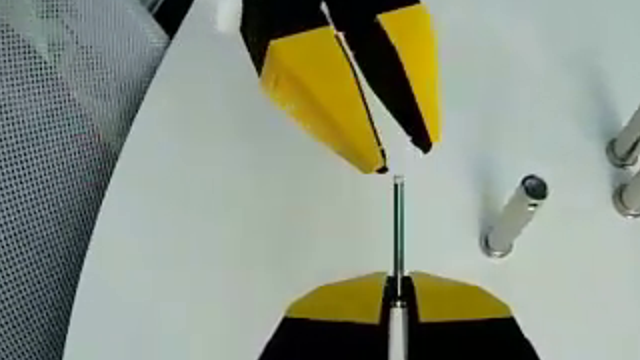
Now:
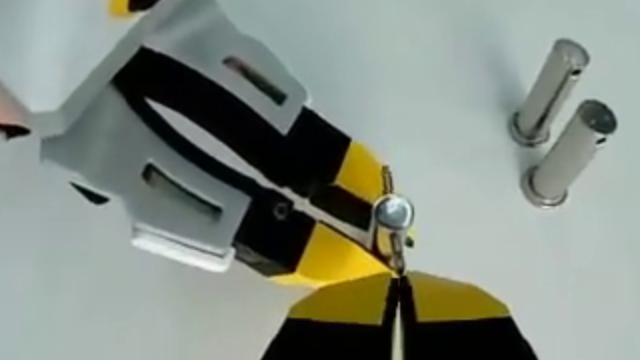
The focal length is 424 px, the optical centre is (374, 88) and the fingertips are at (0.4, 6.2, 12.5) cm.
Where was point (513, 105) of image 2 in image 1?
[610, 133]
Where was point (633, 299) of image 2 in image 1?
out of view
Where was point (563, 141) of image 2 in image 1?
out of view
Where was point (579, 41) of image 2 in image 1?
out of view
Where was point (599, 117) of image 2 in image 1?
out of view
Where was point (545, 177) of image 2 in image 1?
[631, 192]
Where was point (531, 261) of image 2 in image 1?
[614, 260]
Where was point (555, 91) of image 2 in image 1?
out of view
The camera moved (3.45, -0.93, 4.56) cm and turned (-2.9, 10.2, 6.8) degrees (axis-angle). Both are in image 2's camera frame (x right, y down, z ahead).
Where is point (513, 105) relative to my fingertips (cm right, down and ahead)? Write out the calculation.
Same point in image 1: (610, 133)
Lens distortion: too large to triangulate
Estimated depth ≈ 24.8 cm
Right of the camera ≈ 8.4 cm
Down from the camera ≈ 1.0 cm
From the fingertips = (right, down, depth) − fingertips = (8.4, 1.0, 24.8) − (0.4, 6.2, 12.5) = (8.0, -5.2, 12.3) cm
Between the fingers? no
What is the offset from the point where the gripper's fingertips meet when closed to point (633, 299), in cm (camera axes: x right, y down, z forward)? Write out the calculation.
Same point in image 1: out of view, so can't triangulate
Estimated depth ≈ 16.7 cm
Right of the camera ≈ 13.1 cm
Down from the camera ≈ 10.8 cm
From the fingertips = (right, down, depth) − fingertips = (13.1, 10.8, 16.7) − (0.4, 6.2, 12.5) = (12.7, 4.6, 4.2) cm
Between the fingers? no
